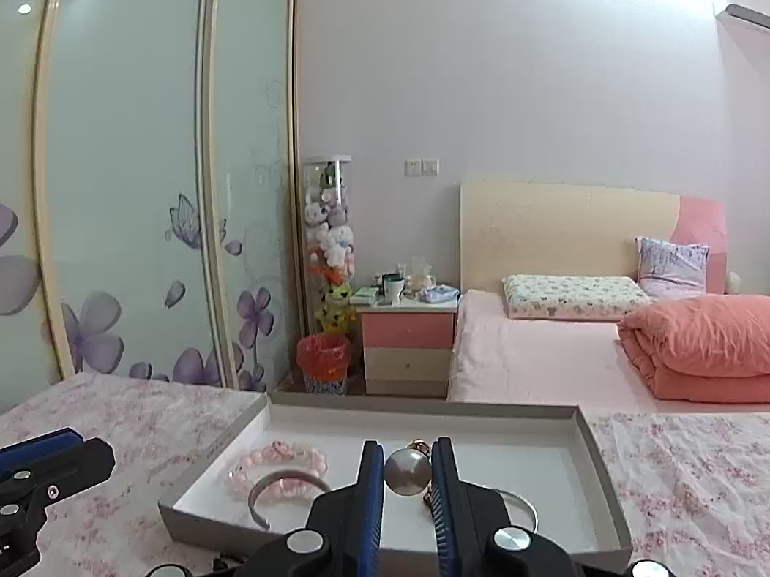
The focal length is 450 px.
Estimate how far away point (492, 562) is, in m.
0.075
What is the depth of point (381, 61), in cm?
205.4
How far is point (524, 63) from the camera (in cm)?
195.7
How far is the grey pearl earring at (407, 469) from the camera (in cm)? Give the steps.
Actual size: about 1.4 cm
Endpoints: (407, 446), (407, 496)
Apparent size = 496 - 446 = 50 px
Distance from the camera = focal length * actual size / apparent size = 450 * 1.4 / 50 = 12.6 cm
